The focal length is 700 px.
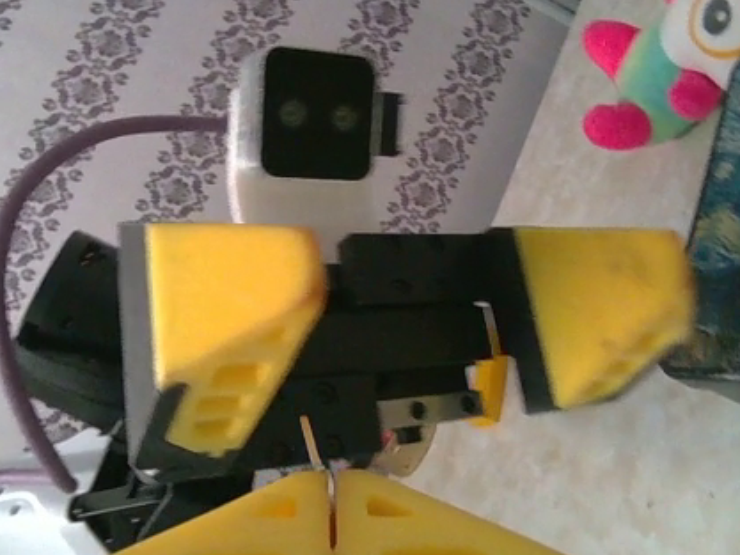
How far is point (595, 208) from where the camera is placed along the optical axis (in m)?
0.610

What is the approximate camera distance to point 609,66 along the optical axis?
551 mm

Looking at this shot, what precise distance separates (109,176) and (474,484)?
49.6cm

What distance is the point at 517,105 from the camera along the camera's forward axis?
34.66 inches

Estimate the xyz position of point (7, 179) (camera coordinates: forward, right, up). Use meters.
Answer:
(0.724, -0.391, 0.105)

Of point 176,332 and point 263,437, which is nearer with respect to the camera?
point 176,332

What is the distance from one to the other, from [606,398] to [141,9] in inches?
28.13

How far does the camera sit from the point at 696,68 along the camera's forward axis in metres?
0.460

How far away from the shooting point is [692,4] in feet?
1.459

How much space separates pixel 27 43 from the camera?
28.51 inches

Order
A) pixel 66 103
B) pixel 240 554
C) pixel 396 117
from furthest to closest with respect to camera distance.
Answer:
1. pixel 66 103
2. pixel 396 117
3. pixel 240 554

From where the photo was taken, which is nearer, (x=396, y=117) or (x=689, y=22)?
(x=396, y=117)

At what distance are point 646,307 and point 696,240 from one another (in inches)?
7.14

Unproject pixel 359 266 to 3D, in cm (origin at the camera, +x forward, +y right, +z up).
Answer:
(22.1, -0.4, 0.3)

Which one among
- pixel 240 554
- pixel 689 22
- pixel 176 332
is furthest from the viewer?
pixel 689 22

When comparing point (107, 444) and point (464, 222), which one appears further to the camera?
point (464, 222)

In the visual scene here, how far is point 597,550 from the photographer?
0.444 meters

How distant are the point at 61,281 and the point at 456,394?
0.487 ft

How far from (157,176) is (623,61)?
0.493 m

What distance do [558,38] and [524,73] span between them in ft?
0.220

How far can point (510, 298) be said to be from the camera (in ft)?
0.760

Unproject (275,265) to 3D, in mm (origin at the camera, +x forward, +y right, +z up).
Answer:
(129, -17, 2)

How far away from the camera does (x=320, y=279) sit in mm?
128
